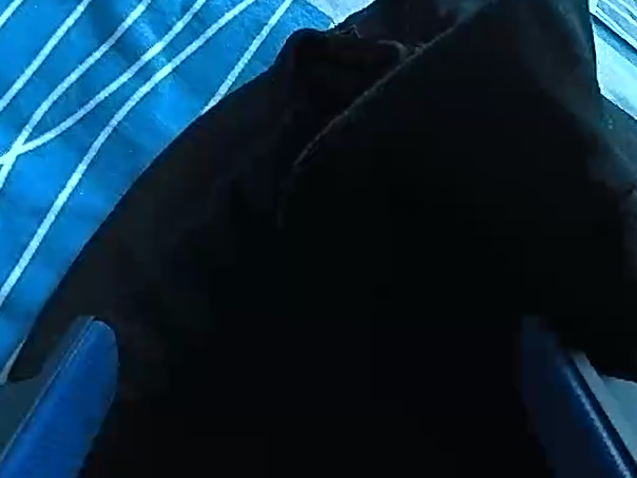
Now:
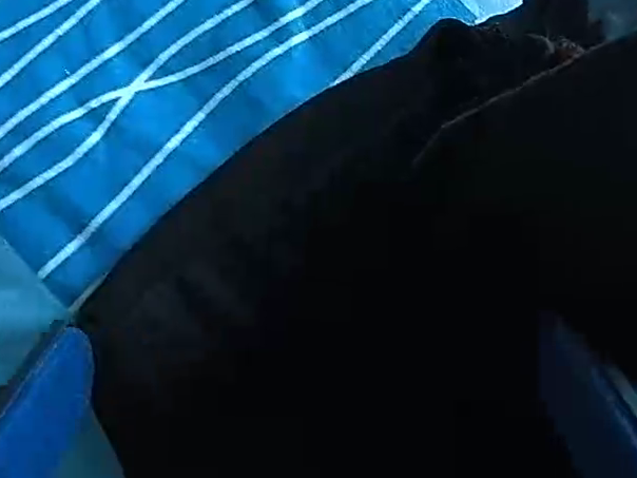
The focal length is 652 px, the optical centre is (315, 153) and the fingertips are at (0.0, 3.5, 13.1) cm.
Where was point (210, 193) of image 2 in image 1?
[107, 241]
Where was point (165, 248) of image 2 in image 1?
[76, 302]
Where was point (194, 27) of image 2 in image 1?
[61, 81]
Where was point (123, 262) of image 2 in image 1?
[39, 323]
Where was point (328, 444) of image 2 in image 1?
[271, 460]
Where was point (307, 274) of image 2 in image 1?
[212, 302]
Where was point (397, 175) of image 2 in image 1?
[278, 189]
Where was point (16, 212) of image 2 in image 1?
out of view
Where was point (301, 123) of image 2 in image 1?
[179, 156]
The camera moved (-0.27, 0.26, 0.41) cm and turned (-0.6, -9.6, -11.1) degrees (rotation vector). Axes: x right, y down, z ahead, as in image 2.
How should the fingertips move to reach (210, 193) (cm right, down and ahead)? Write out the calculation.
Match in image 1: (107, 241)
Lens distortion: small
Without the rotation = (107, 241) rotated by (0.6, 9.6, 11.1) degrees = (210, 201)
Disparity in y = 201 - 193 = 8 px, too small to triangulate
Depth: about 15.7 cm
Right of the camera = (x - centre x) * depth / focal length = (210 - 315) * 15.7 / 652 = -2.5 cm
Down from the camera = (y - centre y) * depth / focal length = (193 - 153) * 15.7 / 652 = 1.0 cm
Offset = (right, down, depth) - fingertips = (-2.5, 1.0, 15.7) - (0.0, 3.5, 13.1) = (-2.5, -2.5, 2.6) cm
Between the fingers? no
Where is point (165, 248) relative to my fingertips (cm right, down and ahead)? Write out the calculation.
Match in image 1: (76, 302)
Lens distortion: too large to triangulate
Depth: about 14.9 cm
Right of the camera = (x - centre x) * depth / focal length = (165 - 315) * 14.9 / 652 = -3.4 cm
Down from the camera = (y - centre y) * depth / focal length = (248 - 153) * 14.9 / 652 = 2.2 cm
Offset = (right, down, depth) - fingertips = (-3.4, 2.2, 14.9) - (0.0, 3.5, 13.1) = (-3.4, -1.3, 1.8) cm
Between the fingers? no
